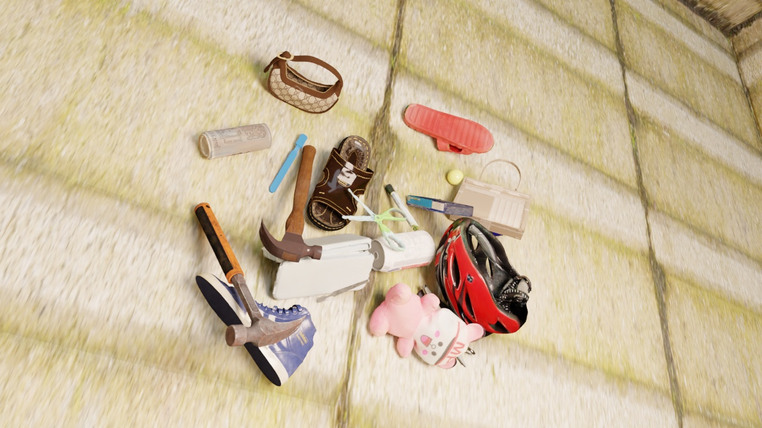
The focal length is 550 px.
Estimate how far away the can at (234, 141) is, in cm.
107.5
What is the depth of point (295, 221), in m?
1.04
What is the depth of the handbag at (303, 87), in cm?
117.7
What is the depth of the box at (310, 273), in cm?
105.3
